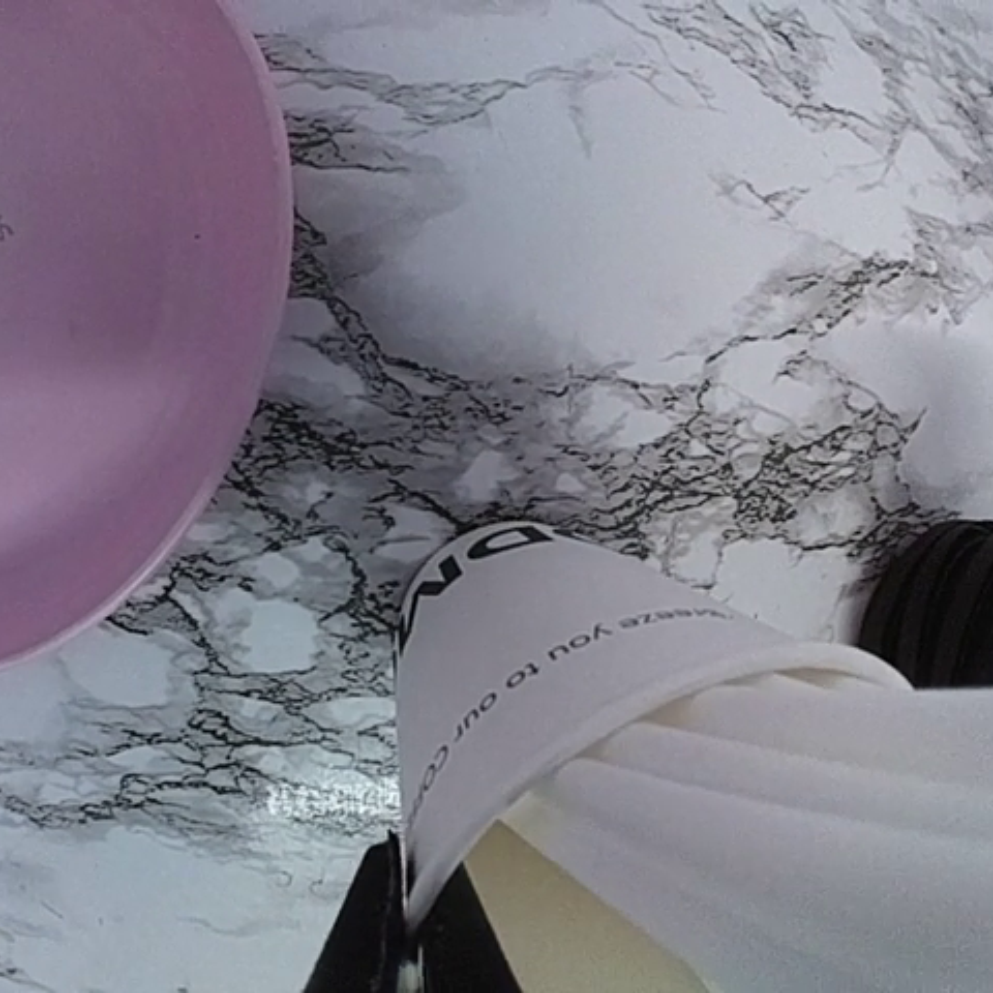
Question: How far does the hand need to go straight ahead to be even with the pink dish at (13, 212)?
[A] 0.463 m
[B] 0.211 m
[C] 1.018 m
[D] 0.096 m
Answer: [D] 0.096 m

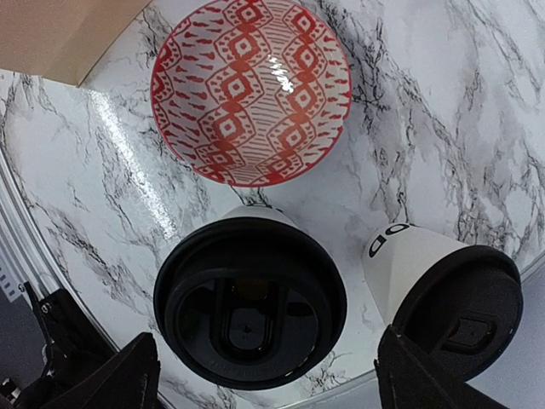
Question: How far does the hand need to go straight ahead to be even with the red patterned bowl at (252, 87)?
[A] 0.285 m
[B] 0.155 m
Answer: [B] 0.155 m

